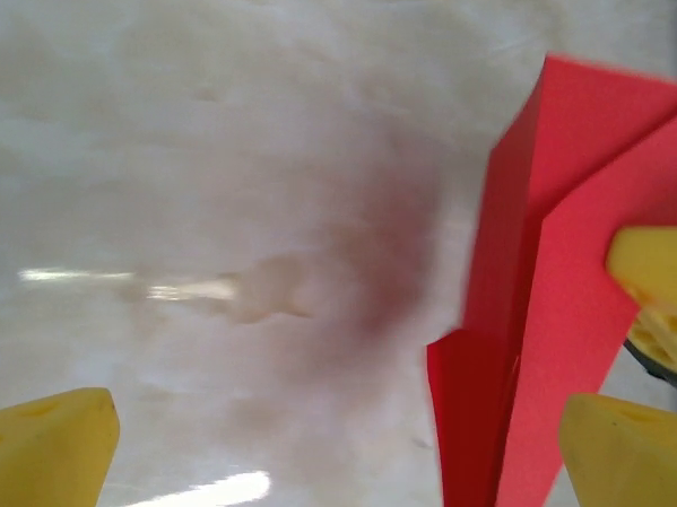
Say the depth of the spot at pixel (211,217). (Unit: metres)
0.163 m
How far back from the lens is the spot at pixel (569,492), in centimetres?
35.5 cm
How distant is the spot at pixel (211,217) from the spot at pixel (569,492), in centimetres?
36.4 cm
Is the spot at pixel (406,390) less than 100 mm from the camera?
no
